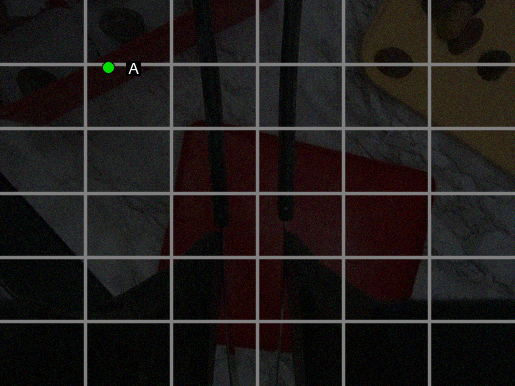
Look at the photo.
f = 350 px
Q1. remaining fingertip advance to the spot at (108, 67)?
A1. 153 mm

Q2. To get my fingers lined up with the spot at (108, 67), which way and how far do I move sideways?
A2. left: 110 mm

